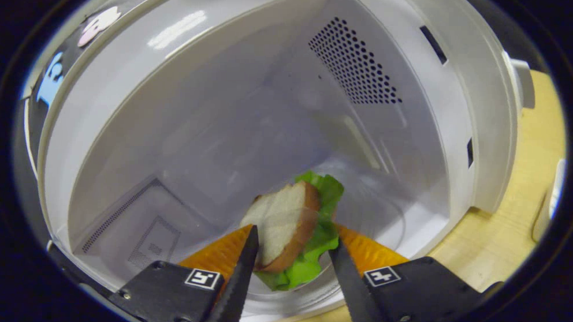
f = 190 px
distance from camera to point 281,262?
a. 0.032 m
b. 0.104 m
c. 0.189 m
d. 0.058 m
b
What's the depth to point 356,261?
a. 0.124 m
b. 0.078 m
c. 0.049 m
b
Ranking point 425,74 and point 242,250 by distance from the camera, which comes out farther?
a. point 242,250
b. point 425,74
a
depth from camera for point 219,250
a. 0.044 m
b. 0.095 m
b
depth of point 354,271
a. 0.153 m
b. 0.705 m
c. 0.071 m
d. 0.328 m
c
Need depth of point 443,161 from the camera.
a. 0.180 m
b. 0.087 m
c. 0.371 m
b
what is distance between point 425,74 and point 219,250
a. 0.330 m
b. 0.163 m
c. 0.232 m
b
